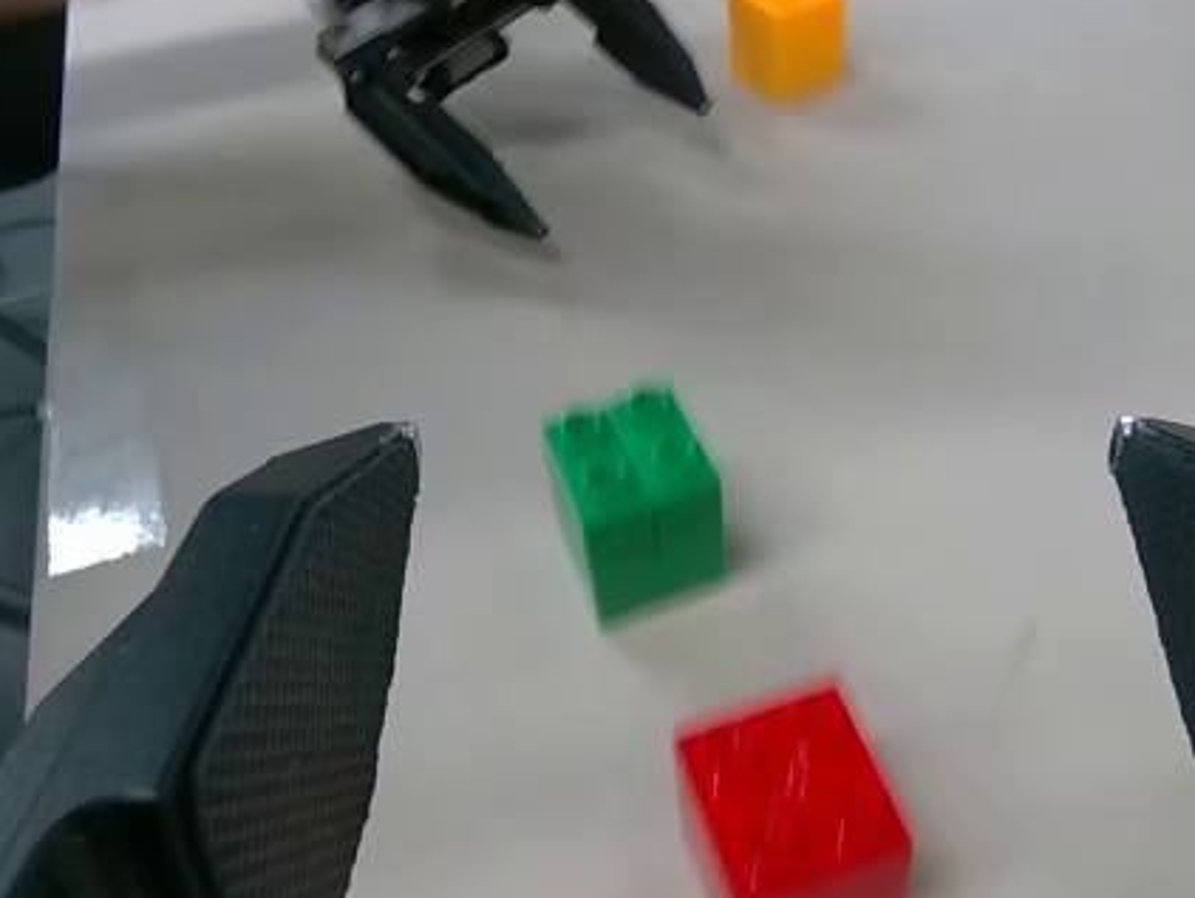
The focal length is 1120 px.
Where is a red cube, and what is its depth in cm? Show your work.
Pixel: (794, 822)
Opposite edges: (711, 856), (890, 793)
Size in the image = √((890 − 711)² + (856 − 793)²) = 190 px
Physical size ≈ 3.1 cm
Distance from the camera = focal length × physical size / size in the image = 1120 × 3.1 / 190 = 18.3 cm
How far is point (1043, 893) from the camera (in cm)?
19.5
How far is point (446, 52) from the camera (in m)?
0.357
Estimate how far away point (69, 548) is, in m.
0.296
